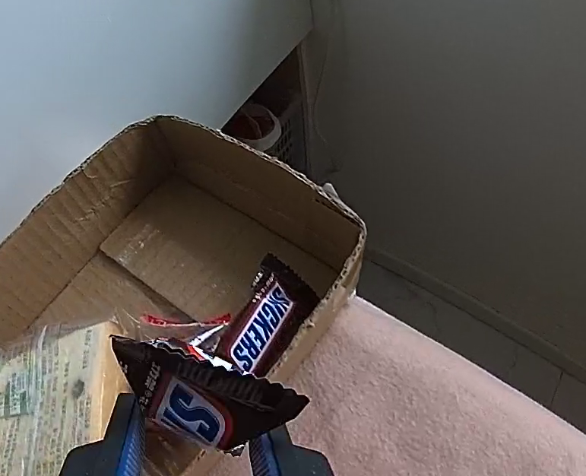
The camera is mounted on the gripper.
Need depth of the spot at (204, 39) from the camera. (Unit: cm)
45.2 cm

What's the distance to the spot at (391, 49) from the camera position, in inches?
23.9 in

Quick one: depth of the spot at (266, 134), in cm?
70.0 cm

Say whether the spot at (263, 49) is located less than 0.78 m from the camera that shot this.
yes

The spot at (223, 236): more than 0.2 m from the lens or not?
yes

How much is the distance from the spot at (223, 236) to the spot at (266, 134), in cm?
42.4 cm

